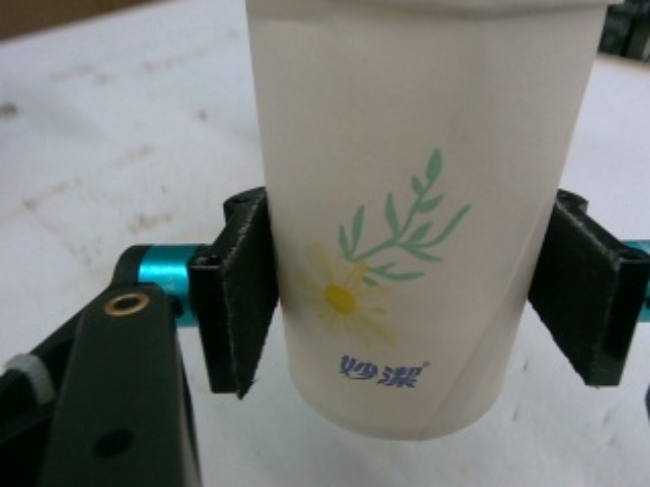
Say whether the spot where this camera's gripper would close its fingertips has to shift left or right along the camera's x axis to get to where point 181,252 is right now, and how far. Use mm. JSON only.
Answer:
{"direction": "left", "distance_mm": 43}

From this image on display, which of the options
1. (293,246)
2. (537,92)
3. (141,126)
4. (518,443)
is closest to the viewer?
(537,92)

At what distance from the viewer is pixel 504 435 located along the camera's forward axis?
0.434ft

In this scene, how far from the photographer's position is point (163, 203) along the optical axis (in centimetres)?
24.3

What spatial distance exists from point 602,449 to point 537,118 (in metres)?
0.114

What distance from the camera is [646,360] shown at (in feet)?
0.472

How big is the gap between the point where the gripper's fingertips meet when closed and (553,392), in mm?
77

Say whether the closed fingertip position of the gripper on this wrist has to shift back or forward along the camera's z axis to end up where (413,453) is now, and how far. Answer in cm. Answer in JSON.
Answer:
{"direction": "forward", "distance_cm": 2.2}

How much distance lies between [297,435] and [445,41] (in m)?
0.124

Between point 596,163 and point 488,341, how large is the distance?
7.67 inches

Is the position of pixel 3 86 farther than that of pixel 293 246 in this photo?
Yes

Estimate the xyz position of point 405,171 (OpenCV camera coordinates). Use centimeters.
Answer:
(1.2, -1.1, 6.7)

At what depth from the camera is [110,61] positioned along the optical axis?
1.366 ft

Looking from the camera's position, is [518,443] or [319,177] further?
[518,443]

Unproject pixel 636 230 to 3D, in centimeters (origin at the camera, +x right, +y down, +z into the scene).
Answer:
(14.3, -0.6, 19.0)

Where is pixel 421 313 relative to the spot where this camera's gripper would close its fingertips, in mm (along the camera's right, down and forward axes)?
(-1, 6, -32)

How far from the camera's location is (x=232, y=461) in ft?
0.453

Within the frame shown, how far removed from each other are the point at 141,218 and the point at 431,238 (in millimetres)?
199

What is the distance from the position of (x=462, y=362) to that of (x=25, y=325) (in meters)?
0.181

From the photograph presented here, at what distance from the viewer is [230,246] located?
0.078 meters

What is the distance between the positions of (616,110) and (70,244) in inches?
12.89

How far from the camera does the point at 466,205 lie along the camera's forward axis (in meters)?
0.069

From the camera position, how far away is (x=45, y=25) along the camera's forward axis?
1.608 meters

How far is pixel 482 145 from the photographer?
0.064 meters

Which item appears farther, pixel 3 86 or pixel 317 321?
pixel 3 86

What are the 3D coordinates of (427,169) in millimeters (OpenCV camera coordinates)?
(16, -11, 66)

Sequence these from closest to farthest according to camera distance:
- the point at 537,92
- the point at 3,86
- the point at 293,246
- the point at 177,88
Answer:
the point at 537,92
the point at 293,246
the point at 177,88
the point at 3,86
